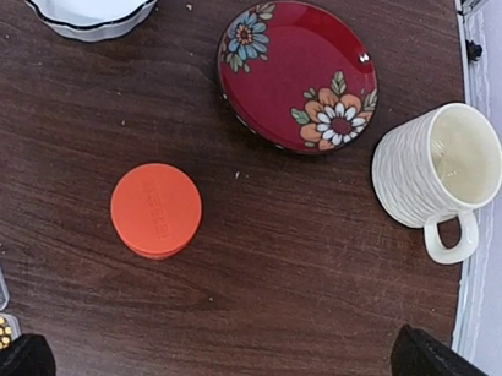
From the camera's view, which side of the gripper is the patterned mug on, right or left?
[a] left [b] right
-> b
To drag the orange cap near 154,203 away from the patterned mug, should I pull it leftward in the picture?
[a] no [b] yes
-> b
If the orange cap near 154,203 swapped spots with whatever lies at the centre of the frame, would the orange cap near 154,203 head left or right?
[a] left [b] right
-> b
